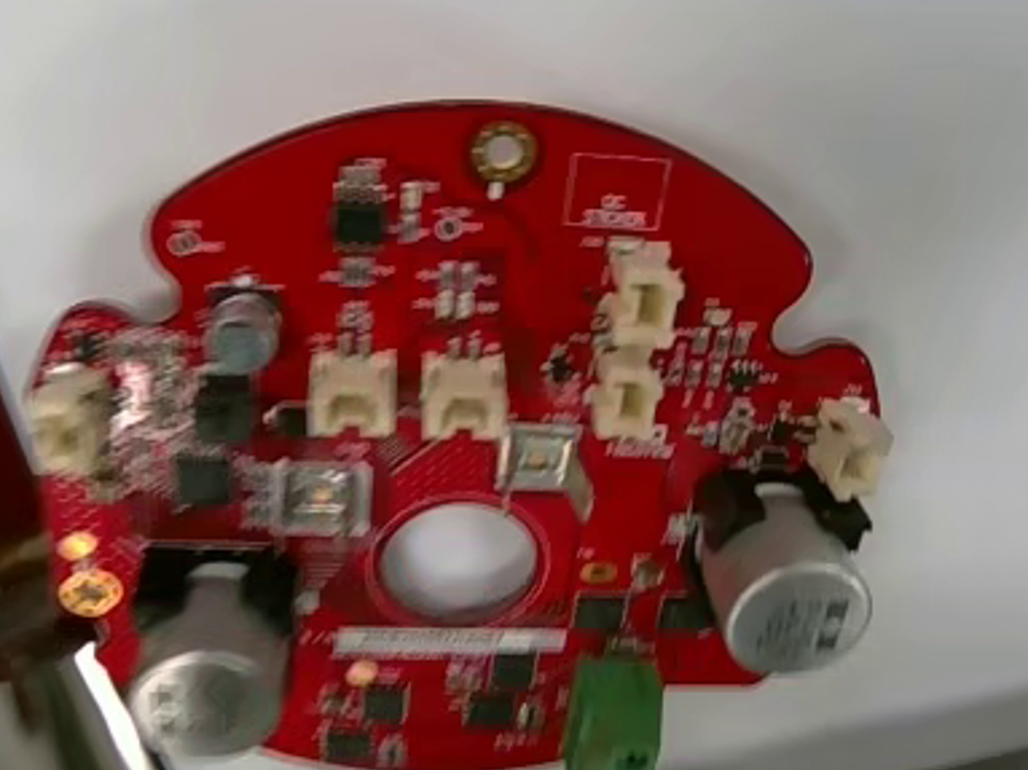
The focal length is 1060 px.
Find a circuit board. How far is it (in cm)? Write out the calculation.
Location: (573, 334)
Edges: (46, 495), (873, 379)
Span in the image = sqrt((873 - 46)**2 + (495 - 379)**2) = 835 px
Physical span ~ 9.1 cm
Distance from the camera = focal length * physical span / span in the image = 1060 * 9.1 / 835 = 11.6 cm
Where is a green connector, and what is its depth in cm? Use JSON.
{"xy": [613, 725], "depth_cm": 12.6}
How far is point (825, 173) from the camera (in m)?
0.119
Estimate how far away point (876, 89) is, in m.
0.116
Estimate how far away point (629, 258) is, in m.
0.104
